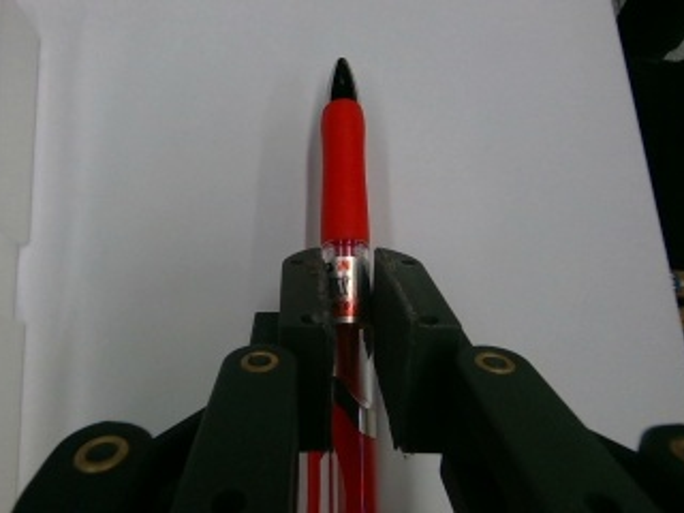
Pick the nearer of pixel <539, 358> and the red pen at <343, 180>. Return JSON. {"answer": "red pen at <343, 180>"}
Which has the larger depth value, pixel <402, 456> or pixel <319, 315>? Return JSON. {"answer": "pixel <402, 456>"}
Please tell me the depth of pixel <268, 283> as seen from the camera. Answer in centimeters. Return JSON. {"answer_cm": 12.4}
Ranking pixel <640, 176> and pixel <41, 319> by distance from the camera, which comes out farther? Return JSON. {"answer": "pixel <640, 176>"}
